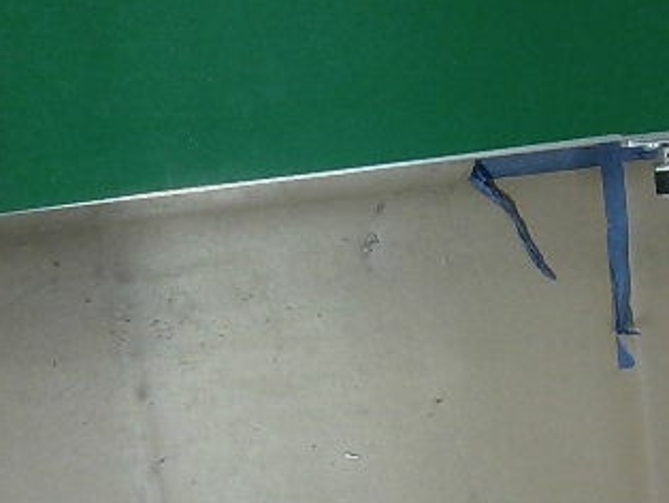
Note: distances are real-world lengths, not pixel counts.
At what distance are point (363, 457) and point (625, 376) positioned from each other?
13.5cm

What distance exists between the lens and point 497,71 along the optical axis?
0.39 meters

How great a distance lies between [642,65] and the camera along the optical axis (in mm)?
373

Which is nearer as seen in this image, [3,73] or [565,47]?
[565,47]

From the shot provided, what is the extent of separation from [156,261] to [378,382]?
12.5 cm

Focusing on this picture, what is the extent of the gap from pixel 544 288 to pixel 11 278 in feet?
0.88

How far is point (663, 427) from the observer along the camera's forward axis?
1.499 ft

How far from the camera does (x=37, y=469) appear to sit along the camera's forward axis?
534 millimetres

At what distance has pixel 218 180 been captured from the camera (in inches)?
16.41

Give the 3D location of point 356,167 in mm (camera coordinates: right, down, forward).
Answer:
(9, -34, 403)

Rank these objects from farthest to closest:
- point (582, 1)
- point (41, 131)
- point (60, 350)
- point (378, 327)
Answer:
point (60, 350)
point (378, 327)
point (41, 131)
point (582, 1)

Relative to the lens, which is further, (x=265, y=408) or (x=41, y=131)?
(x=265, y=408)

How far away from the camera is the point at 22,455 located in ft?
1.75

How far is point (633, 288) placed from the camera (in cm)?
45.2

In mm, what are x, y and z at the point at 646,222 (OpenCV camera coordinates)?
(144, -14, 447)

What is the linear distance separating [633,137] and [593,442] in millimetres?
163

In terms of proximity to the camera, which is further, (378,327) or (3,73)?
(378,327)

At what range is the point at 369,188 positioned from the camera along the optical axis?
0.47 metres

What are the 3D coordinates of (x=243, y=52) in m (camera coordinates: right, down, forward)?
(-0.036, -0.080, 0.409)

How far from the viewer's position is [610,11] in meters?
0.37

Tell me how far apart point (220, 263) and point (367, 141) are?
0.420 feet

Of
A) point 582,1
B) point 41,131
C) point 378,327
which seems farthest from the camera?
point 378,327

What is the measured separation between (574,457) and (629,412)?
35 mm
